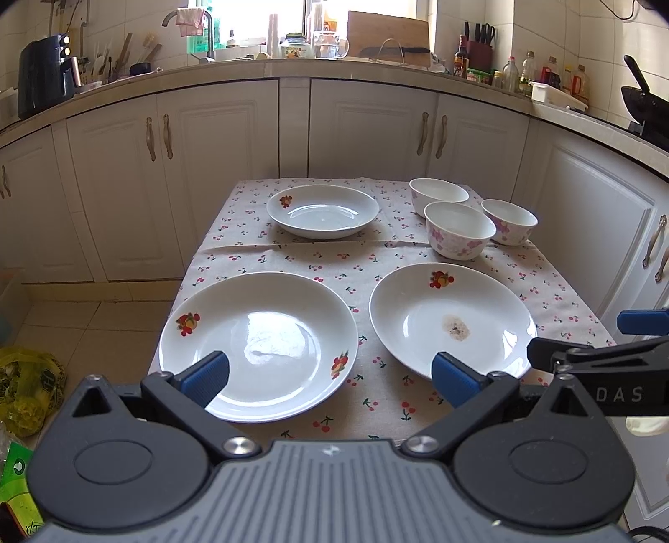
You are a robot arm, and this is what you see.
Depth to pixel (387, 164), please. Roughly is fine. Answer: approximately 0.90 m
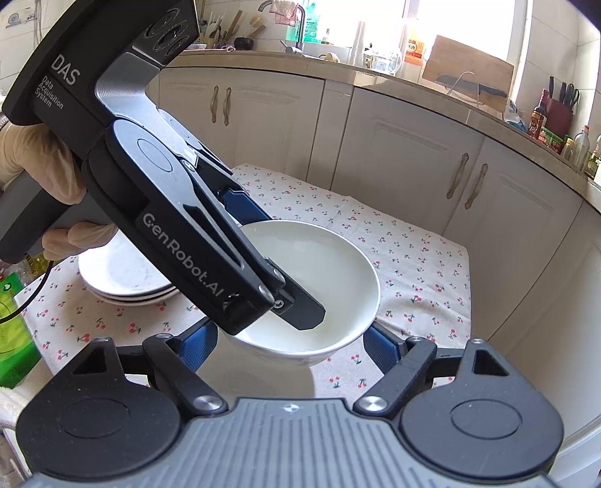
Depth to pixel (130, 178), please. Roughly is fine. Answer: approximately 0.07 m
